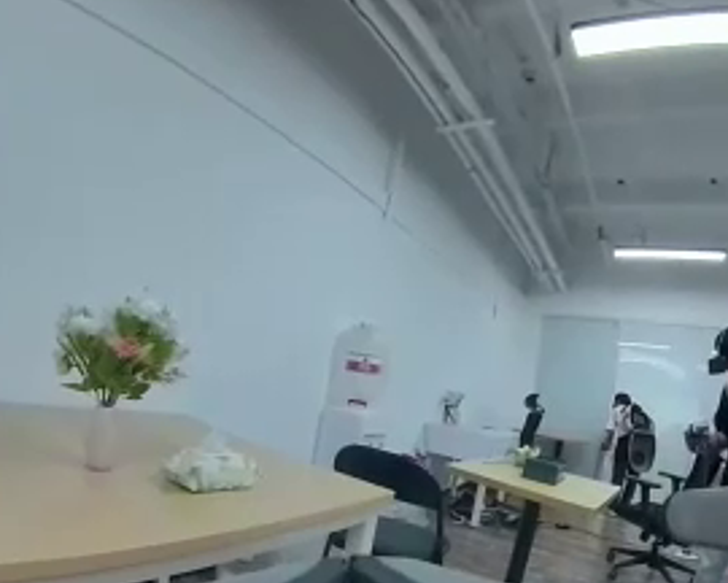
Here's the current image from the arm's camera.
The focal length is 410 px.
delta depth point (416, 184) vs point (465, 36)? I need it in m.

Roughly 0.60m.

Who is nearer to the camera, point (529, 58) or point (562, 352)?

Point (529, 58).

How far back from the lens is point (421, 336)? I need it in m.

Roughly 3.03m.

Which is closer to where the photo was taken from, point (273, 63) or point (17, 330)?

Point (17, 330).

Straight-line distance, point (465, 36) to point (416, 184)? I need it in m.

Roughly 1.04m.

